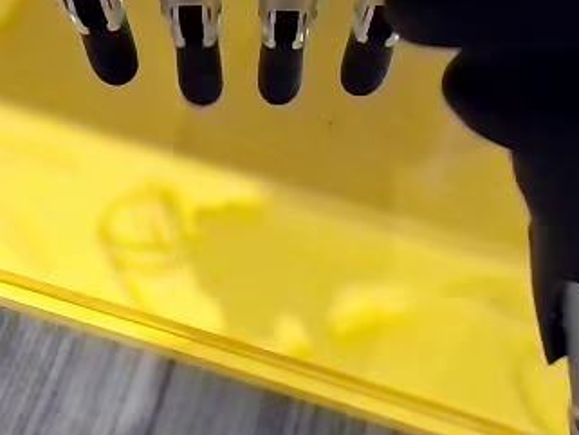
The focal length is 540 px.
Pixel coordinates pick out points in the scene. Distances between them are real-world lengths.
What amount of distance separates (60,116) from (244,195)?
0.156 meters

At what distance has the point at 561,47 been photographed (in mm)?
59

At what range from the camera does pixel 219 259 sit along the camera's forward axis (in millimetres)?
385

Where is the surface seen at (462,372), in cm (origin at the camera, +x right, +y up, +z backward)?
(11.3, -10.1, -36.6)

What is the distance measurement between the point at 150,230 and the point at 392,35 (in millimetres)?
283

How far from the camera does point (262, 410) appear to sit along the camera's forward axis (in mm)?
567

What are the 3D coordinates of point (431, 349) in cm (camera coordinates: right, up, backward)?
(9.4, -8.7, -37.0)

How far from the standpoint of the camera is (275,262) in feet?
1.265

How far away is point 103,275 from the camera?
1.238 ft

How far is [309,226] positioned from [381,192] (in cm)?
6.1

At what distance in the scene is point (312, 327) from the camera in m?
0.371

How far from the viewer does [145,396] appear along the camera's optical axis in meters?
0.564

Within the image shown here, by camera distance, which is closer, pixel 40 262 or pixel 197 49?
pixel 197 49

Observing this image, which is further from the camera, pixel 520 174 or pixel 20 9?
pixel 20 9

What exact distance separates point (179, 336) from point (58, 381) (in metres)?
0.269

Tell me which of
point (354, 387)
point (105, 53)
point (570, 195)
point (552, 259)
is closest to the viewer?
point (570, 195)

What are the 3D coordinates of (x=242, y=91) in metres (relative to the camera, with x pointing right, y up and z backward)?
(-0.038, 0.101, -0.428)

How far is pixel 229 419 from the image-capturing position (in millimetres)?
562

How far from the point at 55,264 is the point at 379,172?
239 millimetres

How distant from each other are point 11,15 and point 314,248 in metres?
0.318

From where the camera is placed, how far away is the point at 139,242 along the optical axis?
38.6cm

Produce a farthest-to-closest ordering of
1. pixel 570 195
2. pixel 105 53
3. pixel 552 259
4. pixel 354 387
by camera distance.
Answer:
pixel 354 387 → pixel 105 53 → pixel 552 259 → pixel 570 195

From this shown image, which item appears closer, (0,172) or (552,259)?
(552,259)
